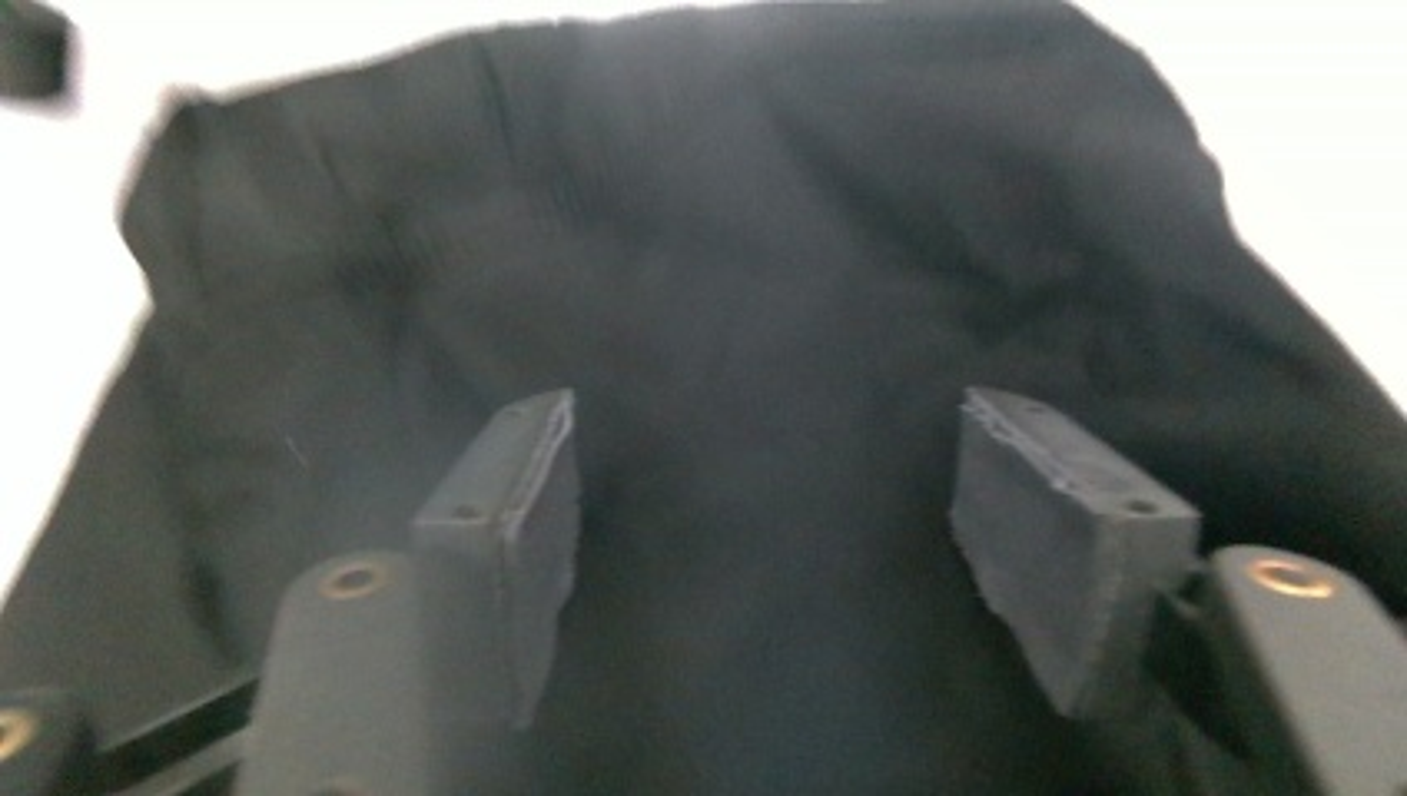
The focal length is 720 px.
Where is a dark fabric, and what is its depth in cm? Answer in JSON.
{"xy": [768, 220], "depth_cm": 15.1}
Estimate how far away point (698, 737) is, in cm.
9.6
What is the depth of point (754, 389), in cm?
12.9
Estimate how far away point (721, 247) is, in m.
0.150
